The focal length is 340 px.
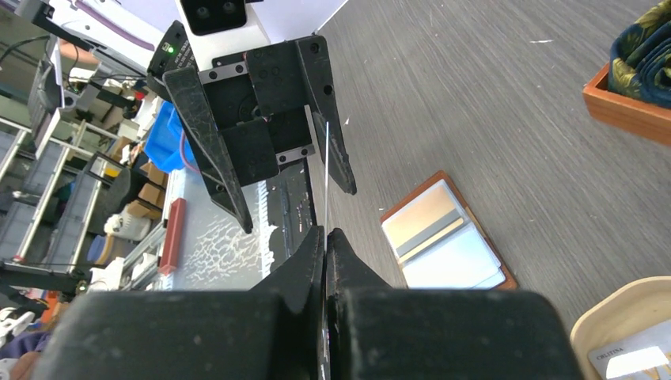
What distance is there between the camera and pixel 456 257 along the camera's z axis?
35.2cm

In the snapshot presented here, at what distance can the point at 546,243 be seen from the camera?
1.019 feet

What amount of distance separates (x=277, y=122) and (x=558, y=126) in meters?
0.279

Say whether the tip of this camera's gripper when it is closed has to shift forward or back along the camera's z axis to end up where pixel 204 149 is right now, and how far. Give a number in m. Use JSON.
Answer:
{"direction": "forward", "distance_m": 0.081}

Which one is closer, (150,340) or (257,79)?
(150,340)

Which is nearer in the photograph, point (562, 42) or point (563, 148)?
point (563, 148)

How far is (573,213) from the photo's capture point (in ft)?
1.000

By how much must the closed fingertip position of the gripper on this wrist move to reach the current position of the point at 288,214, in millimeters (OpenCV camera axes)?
(-72, 16, 447)

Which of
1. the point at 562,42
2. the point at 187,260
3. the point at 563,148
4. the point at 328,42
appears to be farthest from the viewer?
the point at 187,260

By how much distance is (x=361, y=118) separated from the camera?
558 millimetres

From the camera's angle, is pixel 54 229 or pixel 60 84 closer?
pixel 60 84

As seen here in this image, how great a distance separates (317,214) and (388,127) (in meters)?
0.175

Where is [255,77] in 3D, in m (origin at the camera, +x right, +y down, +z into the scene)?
(-0.057, -0.087, 0.255)

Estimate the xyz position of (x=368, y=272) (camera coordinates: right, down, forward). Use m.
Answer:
(0.010, 0.021, 0.092)

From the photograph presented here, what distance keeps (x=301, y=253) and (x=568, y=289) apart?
283mm

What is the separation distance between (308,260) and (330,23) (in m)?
0.760

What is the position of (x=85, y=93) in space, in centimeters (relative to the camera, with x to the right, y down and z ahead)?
(-66.8, -27.3, 92.1)

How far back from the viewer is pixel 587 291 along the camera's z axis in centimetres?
27.8

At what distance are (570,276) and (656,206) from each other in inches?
3.27

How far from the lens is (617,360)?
0.241 meters

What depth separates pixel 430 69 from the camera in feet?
1.610

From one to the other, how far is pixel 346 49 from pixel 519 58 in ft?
1.150

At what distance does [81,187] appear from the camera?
362.6 centimetres

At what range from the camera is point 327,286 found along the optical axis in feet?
0.282

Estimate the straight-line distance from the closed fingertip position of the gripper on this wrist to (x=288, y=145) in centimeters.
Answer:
15.7

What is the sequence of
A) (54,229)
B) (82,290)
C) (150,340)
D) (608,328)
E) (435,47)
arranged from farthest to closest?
1. (54,229)
2. (82,290)
3. (435,47)
4. (608,328)
5. (150,340)

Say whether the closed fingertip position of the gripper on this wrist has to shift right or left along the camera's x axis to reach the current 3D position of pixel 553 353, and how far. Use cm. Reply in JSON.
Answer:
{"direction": "right", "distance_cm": 2.3}
